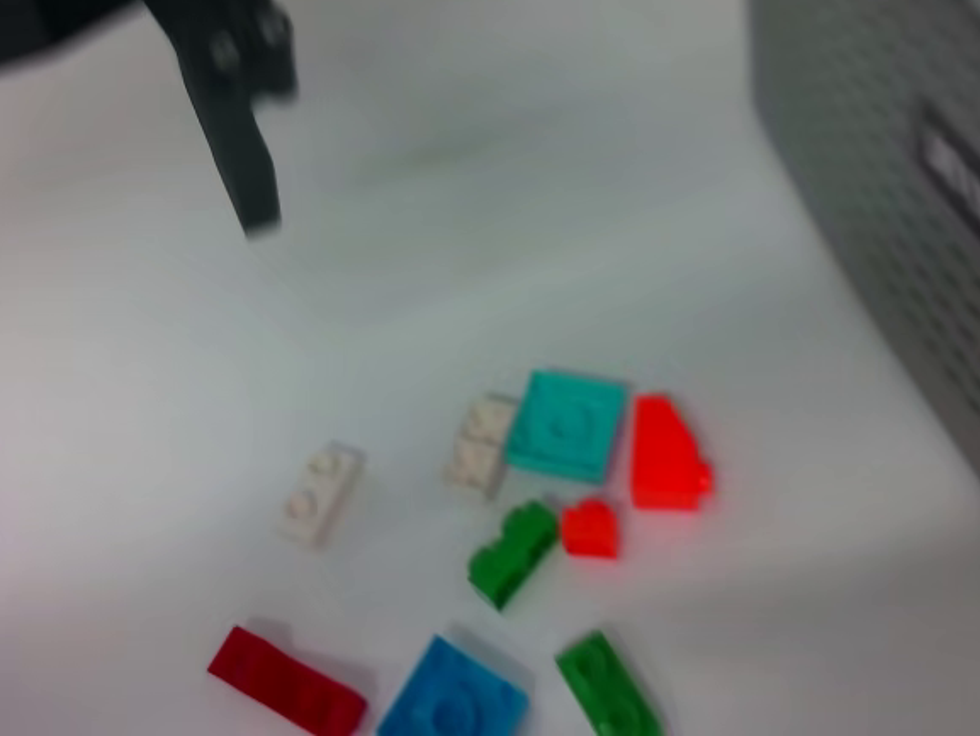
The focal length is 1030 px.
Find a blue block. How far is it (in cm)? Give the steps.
Location: (568, 420)
Edges: (555, 474), (578, 376)
Span in the image = sqrt((578 - 555)**2 + (474 - 376)**2) = 101 px
Real span ~ 3.3 cm
Depth = focal length * real span / span in the image = 1030 * 3.3 / 101 = 33.7 cm
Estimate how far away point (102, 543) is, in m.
0.351
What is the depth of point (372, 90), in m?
0.439
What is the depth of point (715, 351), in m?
0.336
